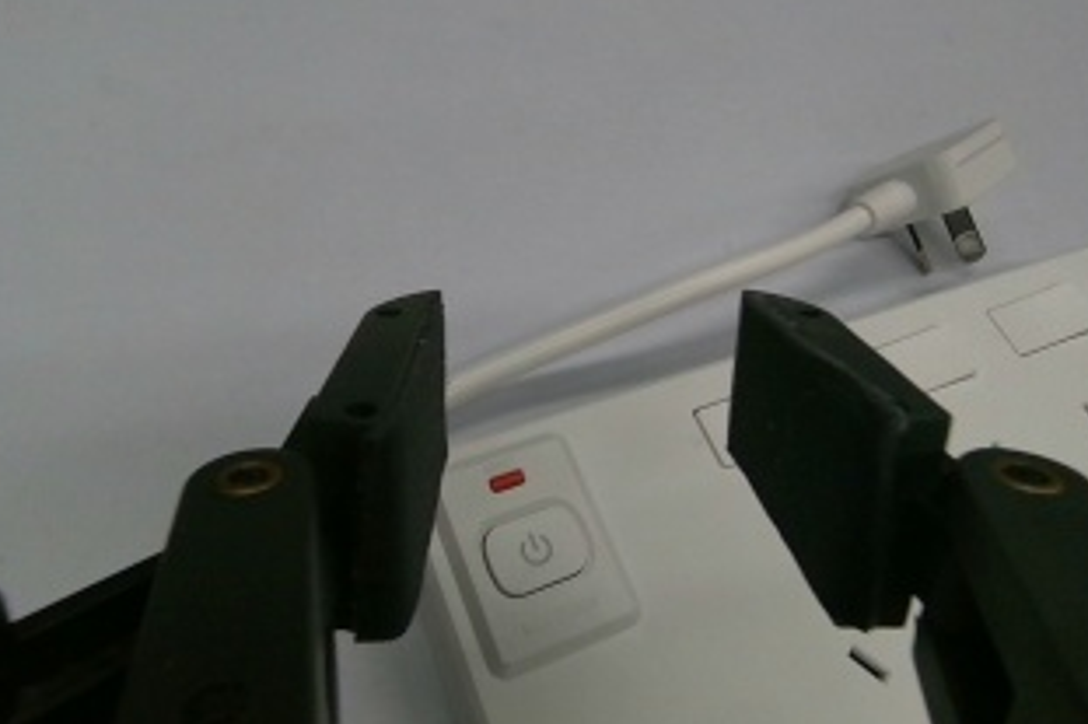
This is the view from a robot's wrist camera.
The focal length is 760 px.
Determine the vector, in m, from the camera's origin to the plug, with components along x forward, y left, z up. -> (0.200, -0.110, 0.047)
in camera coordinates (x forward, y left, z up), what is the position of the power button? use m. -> (0.139, 0.000, -0.037)
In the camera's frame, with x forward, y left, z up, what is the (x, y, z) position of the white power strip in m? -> (0.136, -0.018, -0.053)
